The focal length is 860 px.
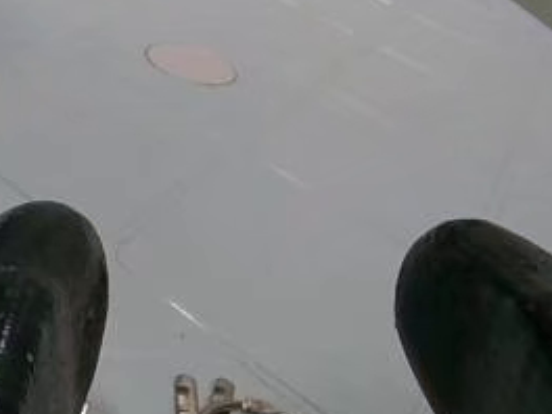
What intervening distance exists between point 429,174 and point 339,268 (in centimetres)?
11.8

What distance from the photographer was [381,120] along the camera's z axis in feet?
1.507

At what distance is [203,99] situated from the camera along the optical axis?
0.410m

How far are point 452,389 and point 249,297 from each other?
189 millimetres

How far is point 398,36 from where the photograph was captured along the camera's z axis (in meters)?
0.609

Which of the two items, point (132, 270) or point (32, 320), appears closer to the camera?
point (32, 320)

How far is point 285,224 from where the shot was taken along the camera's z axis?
330 mm

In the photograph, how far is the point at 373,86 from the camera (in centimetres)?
50.0

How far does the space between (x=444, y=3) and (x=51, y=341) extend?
29.13 inches

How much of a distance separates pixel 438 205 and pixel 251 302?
0.452ft

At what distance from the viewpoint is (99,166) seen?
325 mm

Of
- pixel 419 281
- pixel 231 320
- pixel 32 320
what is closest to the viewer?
pixel 32 320

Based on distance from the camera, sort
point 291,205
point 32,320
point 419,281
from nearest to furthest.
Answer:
point 32,320 → point 419,281 → point 291,205

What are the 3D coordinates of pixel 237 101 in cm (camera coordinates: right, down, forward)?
(-1.9, -5.3, 42.0)

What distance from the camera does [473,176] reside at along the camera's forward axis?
429 millimetres

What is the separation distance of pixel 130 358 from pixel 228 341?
1.32 inches

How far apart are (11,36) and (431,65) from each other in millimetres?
287

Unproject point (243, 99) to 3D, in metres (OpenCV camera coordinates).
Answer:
(-0.016, -0.054, 0.424)

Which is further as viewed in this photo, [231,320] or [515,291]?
[231,320]

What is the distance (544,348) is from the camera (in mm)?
75

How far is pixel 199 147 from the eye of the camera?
36.4 centimetres

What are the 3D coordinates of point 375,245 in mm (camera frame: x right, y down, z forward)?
(39, 15, 339)

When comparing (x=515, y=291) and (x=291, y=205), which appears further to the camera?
(x=291, y=205)
